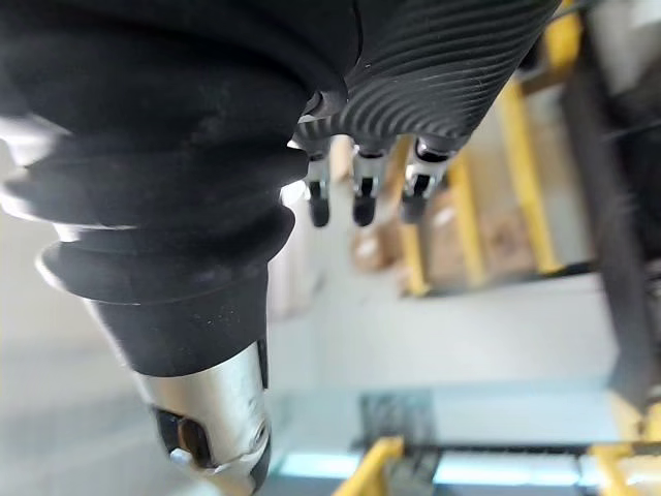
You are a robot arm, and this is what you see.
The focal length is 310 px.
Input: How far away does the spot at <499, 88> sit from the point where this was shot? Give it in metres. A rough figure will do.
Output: 0.09 metres, roughly.
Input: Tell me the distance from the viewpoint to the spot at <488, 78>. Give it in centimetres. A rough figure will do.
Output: Its depth is about 7 centimetres.
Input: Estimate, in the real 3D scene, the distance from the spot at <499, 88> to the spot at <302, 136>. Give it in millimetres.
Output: My estimate is 58 millimetres.
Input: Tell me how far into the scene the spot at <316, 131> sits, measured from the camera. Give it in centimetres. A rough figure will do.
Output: 9 centimetres.
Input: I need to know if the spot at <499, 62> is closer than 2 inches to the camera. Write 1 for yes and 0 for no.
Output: 0
